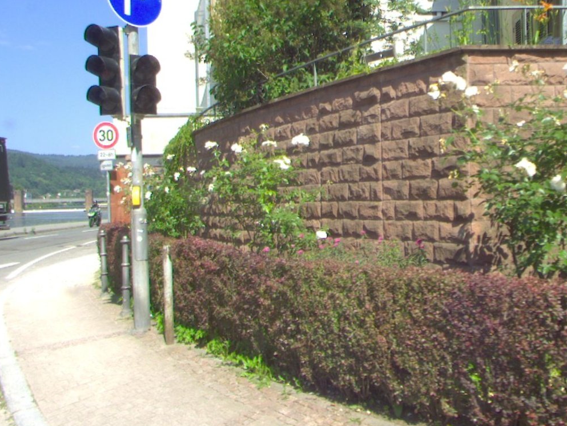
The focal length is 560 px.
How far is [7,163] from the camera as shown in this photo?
24287 mm

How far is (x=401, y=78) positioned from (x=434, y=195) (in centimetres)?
113

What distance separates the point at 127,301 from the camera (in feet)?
22.1

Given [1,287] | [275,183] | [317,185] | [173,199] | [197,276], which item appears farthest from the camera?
[1,287]

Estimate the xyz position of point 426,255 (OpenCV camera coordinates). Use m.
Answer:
(1.04, 0.29, 3.97)

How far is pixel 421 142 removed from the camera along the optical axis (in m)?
4.92

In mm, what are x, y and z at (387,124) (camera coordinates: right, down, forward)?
(1005, -811, 5258)

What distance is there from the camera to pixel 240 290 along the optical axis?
471 centimetres

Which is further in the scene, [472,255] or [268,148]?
[268,148]

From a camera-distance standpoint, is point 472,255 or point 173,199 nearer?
point 472,255

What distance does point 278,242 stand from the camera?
241 inches

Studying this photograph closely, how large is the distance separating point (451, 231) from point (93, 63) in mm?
3741

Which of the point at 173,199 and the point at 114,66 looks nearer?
the point at 114,66

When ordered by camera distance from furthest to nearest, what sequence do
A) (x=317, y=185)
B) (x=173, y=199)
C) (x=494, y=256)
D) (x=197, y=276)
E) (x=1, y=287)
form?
(x=1, y=287), (x=173, y=199), (x=317, y=185), (x=197, y=276), (x=494, y=256)

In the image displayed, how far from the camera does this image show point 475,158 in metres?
3.77

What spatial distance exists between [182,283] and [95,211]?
34.8m

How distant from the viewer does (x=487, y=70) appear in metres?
4.47

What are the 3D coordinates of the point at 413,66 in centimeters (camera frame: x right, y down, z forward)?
(118, -127, 494)

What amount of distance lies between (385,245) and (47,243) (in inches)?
717

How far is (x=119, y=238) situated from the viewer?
25.1 feet

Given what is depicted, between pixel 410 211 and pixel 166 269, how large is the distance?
2.67m

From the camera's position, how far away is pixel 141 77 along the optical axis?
223 inches

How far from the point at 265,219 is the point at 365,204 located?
1.36 m
